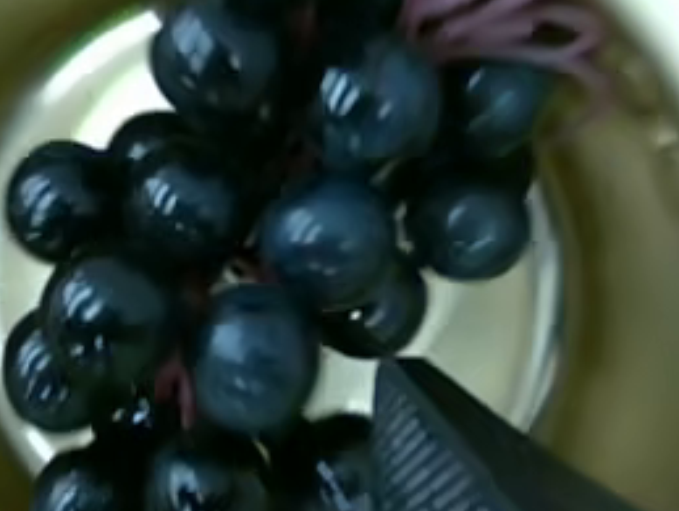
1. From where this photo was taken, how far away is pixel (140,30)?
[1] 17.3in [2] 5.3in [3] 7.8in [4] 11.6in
[3] 7.8in
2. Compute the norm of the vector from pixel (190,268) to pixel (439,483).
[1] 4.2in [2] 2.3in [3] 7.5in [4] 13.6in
[2] 2.3in
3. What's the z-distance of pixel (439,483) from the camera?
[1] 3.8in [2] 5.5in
[1] 3.8in
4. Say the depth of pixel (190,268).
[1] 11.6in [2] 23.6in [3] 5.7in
[3] 5.7in
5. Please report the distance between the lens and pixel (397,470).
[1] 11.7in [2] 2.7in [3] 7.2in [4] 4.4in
[4] 4.4in
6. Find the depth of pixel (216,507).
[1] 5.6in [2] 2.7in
[1] 5.6in
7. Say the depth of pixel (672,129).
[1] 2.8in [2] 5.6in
[2] 5.6in
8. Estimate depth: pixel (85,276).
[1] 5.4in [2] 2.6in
[1] 5.4in
